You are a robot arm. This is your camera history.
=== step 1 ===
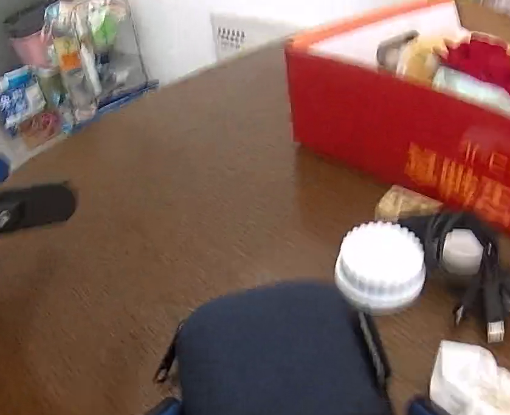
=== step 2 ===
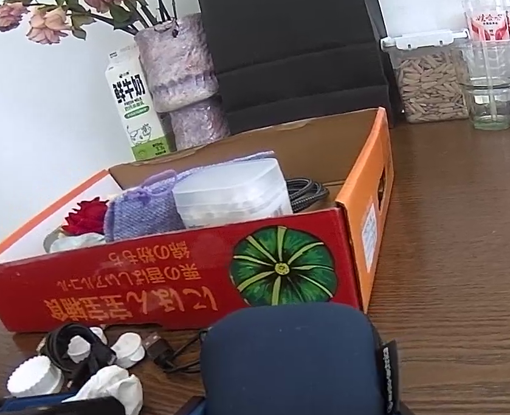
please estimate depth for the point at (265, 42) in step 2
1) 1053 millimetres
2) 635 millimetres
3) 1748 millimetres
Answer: 2)
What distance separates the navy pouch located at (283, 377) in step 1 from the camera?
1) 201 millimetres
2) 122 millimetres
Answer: 2)
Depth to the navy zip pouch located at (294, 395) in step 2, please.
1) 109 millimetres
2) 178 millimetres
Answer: 1)
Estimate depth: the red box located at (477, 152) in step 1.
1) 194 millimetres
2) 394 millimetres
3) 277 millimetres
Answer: 1)
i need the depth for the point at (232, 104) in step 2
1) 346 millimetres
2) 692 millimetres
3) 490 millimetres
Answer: 2)
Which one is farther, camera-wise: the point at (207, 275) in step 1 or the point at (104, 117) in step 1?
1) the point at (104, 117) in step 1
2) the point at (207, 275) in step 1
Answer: 1)
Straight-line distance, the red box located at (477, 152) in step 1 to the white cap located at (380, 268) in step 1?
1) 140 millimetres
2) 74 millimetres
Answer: 2)
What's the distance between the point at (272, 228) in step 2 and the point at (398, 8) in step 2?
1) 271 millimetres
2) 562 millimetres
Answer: 2)
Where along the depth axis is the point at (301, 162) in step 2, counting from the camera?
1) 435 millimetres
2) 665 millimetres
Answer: 1)
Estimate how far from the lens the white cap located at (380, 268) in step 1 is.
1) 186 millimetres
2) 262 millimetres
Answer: 1)
